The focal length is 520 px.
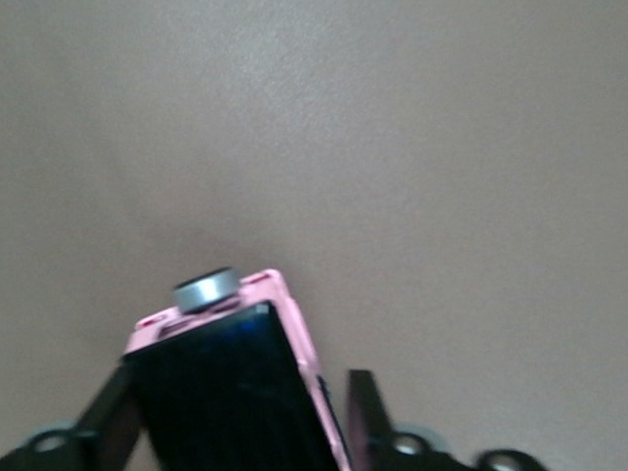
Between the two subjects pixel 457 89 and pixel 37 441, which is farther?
pixel 457 89

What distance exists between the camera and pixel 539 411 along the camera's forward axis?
18.7 centimetres

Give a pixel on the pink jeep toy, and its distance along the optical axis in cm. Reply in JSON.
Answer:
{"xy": [240, 398], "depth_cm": 12.9}

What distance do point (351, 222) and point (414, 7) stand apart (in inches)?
3.31

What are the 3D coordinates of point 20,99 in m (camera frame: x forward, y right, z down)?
(0.175, -0.105, -0.049)

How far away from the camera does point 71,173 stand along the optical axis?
17.6 cm

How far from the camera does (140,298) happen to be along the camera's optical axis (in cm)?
17.6

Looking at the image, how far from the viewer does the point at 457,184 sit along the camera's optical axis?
7.38 inches

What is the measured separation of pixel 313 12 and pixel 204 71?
4.6 centimetres

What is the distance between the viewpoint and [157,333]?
0.142m

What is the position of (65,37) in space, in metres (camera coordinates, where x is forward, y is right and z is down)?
(0.178, -0.090, -0.072)

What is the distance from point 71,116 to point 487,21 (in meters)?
0.157

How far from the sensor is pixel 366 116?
0.186 metres

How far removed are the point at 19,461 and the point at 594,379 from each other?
0.590 ft

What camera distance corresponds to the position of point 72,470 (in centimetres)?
10.5

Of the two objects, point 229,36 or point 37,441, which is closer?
point 37,441

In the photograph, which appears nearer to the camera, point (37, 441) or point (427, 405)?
point (37, 441)

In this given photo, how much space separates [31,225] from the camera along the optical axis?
6.86 inches
